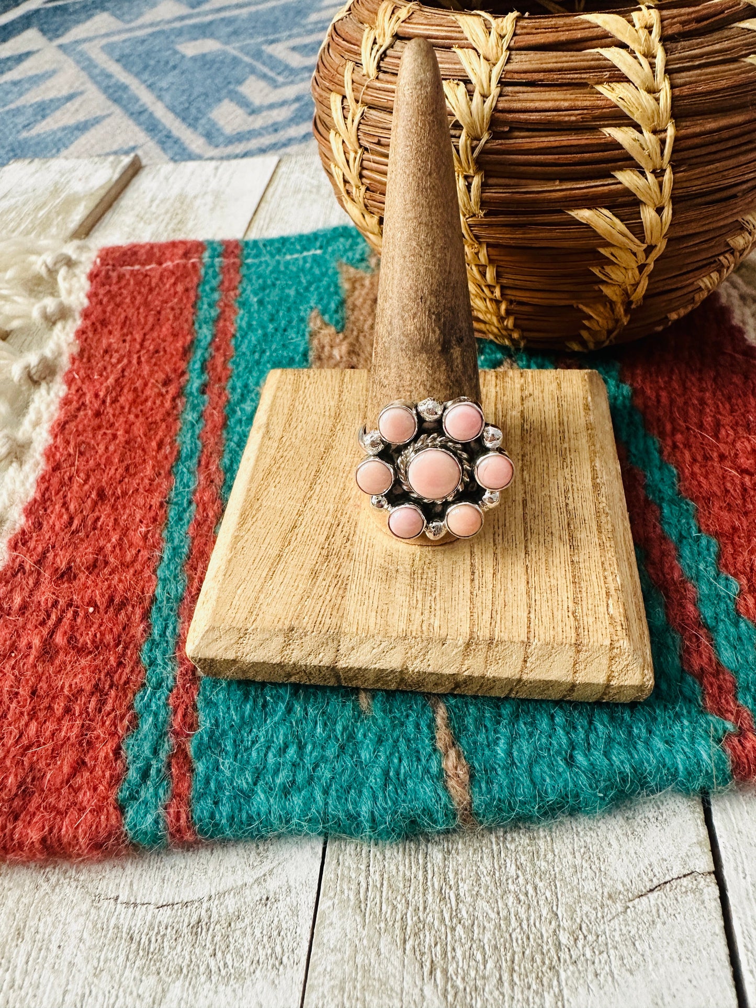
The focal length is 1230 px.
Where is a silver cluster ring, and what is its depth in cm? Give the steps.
Position in the image: (432, 467)
Edges: (364, 456), (511, 481)
Apparent span = sqrt((511 - 364)^2 + (481 - 456)^2) = 149 px
Actual span ≈ 2.5 cm
Distance = focal length * actual span / apparent span = 1230 * 2.5 / 149 = 20.6 cm
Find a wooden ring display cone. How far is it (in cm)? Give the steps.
Position in the image: (403, 590)
Edges: (408, 45), (433, 690)
Apparent span = sqrt((433 - 408)^2 + (690 - 45)^2) = 645 px
Actual span ≈ 11.1 cm
Distance = focal length * actual span / apparent span = 1230 * 11.1 / 645 = 21.2 cm
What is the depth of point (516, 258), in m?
0.234
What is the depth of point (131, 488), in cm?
25.7
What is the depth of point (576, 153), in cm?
21.4
